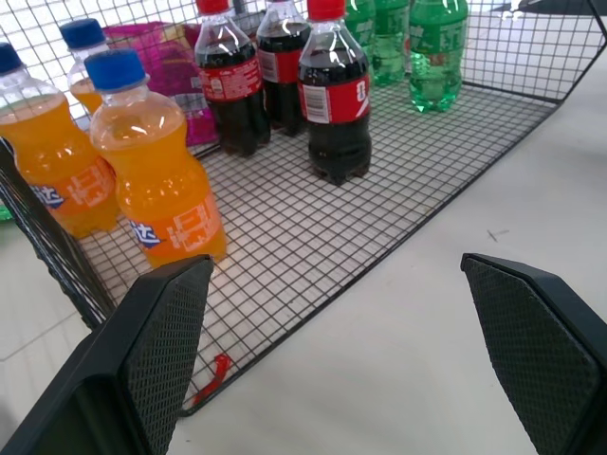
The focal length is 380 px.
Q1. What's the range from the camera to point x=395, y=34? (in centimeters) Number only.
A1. 46.0

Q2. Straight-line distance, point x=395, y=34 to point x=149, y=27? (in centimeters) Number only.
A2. 31.4

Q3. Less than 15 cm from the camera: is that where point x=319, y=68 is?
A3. No

